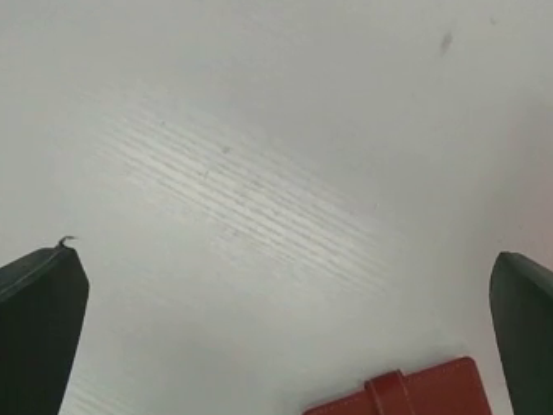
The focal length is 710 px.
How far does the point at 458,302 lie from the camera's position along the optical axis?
16.81 inches

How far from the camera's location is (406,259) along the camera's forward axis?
0.43 m

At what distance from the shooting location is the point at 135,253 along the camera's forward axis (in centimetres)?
41.4

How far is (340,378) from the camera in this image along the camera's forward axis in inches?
16.41

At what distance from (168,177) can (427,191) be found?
6.16 inches

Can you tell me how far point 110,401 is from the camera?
40.4 centimetres

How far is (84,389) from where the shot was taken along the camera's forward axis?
1.325ft

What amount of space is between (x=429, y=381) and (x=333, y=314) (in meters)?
0.07

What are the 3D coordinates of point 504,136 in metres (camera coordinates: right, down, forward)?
(0.144, -0.045, 0.441)

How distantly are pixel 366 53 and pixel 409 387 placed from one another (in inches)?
7.96

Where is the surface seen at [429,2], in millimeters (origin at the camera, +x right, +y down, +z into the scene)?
(98, -131, 447)

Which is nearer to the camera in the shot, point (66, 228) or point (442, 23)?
point (66, 228)

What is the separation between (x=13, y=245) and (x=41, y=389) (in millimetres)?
297

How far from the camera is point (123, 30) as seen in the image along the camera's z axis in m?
0.43

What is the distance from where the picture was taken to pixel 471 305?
1.403 ft

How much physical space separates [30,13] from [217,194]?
15.4cm

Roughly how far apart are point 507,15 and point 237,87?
18.2 centimetres

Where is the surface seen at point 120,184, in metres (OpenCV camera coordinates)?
(-0.090, -0.014, 0.418)

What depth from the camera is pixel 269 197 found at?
42.4cm
